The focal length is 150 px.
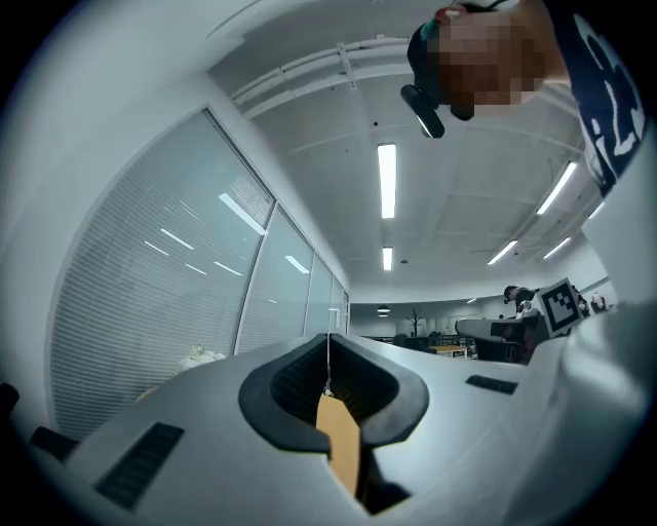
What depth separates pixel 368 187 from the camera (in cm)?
260.6

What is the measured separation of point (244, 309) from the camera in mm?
1089

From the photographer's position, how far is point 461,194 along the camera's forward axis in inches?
96.70

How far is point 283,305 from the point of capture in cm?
159.8

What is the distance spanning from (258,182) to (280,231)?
1.798 ft

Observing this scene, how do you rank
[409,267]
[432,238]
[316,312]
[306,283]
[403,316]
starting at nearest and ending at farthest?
1. [306,283]
2. [316,312]
3. [432,238]
4. [409,267]
5. [403,316]

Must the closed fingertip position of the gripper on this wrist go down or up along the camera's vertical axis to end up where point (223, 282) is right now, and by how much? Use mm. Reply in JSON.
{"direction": "down", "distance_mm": 94}

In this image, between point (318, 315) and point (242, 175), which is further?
point (318, 315)

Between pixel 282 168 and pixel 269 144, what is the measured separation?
321mm

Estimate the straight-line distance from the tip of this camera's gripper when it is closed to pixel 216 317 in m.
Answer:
1.107

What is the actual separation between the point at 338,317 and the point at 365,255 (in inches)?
78.74

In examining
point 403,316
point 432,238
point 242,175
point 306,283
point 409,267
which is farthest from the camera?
point 403,316

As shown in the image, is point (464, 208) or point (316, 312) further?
point (464, 208)

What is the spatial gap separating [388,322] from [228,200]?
20.020 ft

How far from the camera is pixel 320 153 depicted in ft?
6.859

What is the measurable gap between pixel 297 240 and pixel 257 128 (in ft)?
4.356

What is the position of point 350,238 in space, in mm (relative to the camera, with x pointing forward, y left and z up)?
(3876, -600, 555)

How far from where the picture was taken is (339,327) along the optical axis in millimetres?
3561

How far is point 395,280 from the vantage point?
4545 millimetres

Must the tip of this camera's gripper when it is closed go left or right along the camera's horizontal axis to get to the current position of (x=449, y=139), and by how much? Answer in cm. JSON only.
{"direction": "right", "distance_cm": 188.3}

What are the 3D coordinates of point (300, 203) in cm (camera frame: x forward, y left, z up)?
(201.8, 36.1, 77.2)

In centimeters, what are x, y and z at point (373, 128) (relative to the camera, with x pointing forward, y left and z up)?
(168.9, -62.9, 179.6)

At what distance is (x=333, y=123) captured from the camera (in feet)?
5.486

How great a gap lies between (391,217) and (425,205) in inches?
54.46

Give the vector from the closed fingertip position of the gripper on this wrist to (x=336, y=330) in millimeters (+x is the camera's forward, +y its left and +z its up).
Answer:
(3198, -201, -1515)

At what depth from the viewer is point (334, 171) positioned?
234.5 centimetres

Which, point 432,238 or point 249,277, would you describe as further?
point 432,238
